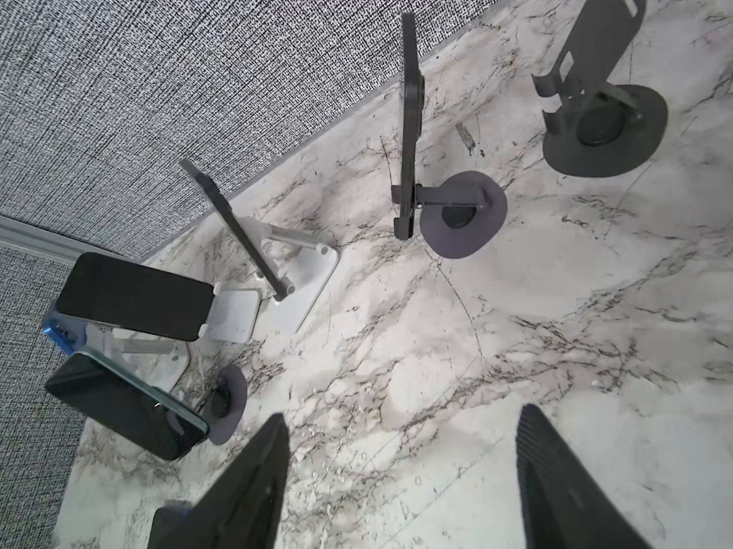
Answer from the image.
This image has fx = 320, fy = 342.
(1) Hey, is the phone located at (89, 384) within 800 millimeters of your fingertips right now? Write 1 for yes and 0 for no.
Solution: 1
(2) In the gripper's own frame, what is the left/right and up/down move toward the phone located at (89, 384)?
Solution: left: 279 millimeters and down: 161 millimeters
